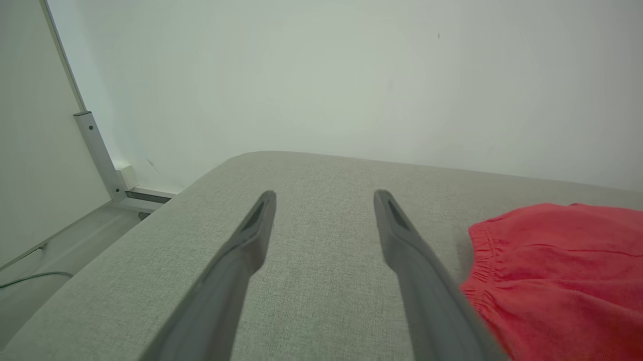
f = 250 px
Input: quick check: the metal frame leg seen at <97, 150> or the garment seen at <562, 271> closer to cam?
Output: The garment
Input: How much distance separates the camera from the point at <249, 26>?
Output: 0.591 metres
Input: Is the point at <124, 168> or the point at <396, 215> the nearer one?
Output: The point at <396, 215>
Input: For the log: distance between the point at <484, 233> and the metal frame leg seen at <97, 150>?
Output: 1.092 metres
Input: Out of the point at <394, 42> and the point at <484, 233>, which is closer in?
Output: The point at <484, 233>
